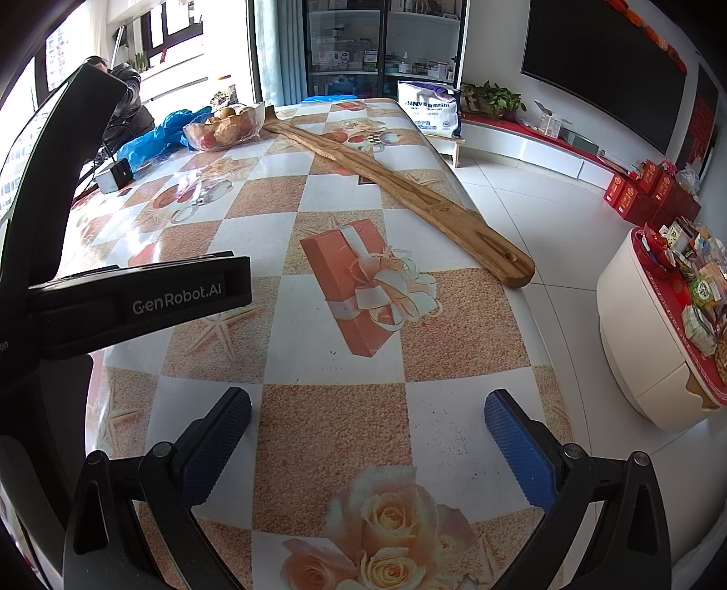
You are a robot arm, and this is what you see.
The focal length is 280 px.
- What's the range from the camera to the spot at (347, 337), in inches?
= 5.2
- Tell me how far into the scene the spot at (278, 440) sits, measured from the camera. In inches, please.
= 4.0
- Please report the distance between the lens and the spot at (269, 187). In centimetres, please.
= 22.1
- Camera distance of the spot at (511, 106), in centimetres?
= 131.6
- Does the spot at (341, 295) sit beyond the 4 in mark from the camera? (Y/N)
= Y
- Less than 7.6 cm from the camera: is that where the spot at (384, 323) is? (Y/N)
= N
